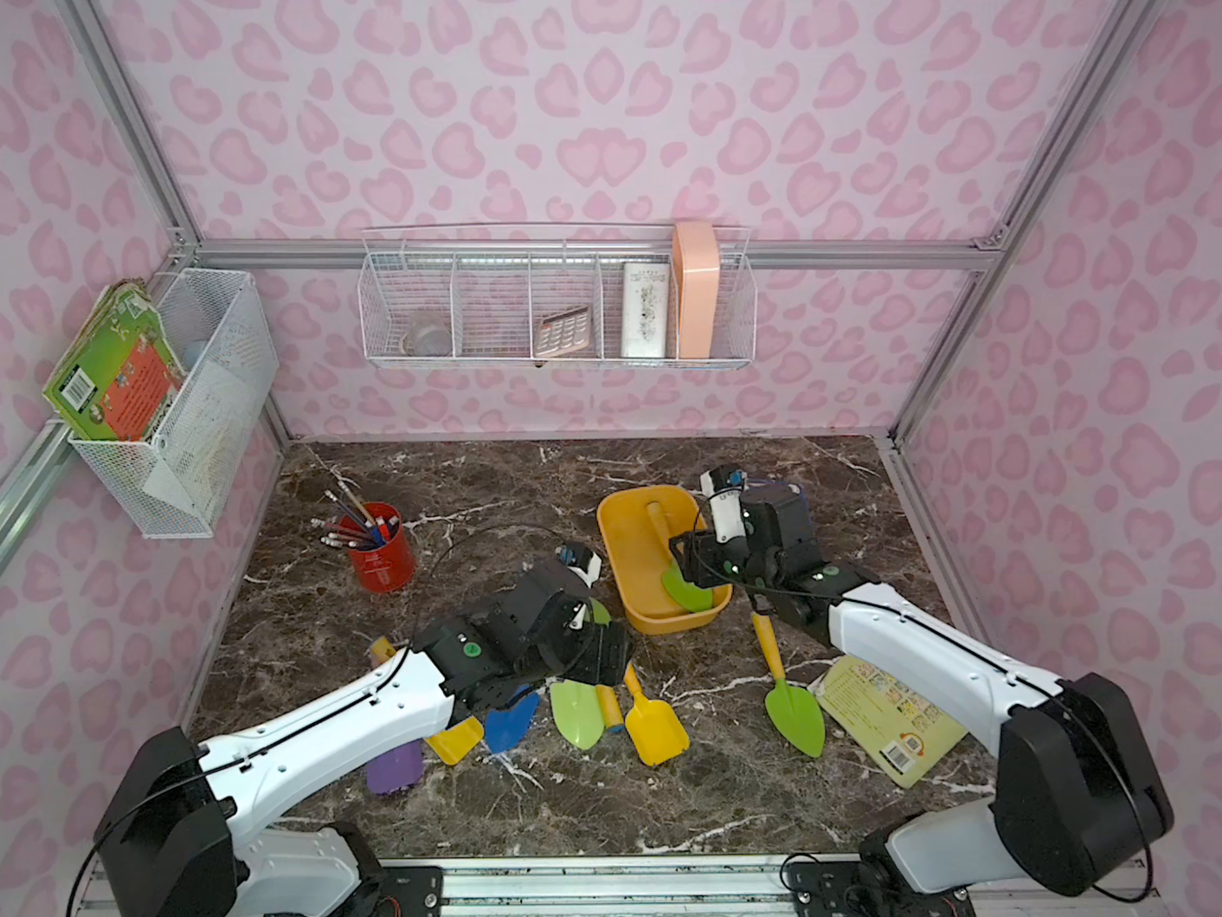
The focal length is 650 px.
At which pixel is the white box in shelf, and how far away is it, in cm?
(644, 284), 93.6 cm
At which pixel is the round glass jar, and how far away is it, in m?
(427, 340), 0.944 m
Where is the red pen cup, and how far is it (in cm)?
(386, 568), 96.5 cm
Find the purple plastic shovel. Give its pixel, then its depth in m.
(404, 765), 0.846 m
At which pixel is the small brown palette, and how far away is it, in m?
(564, 332), 0.961 m
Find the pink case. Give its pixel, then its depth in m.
(696, 242), 0.839 m
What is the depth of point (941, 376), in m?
1.128
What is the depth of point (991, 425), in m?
1.046
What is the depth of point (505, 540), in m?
1.091
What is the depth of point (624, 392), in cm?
120.2
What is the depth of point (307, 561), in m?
1.061
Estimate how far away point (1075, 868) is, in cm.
42.1
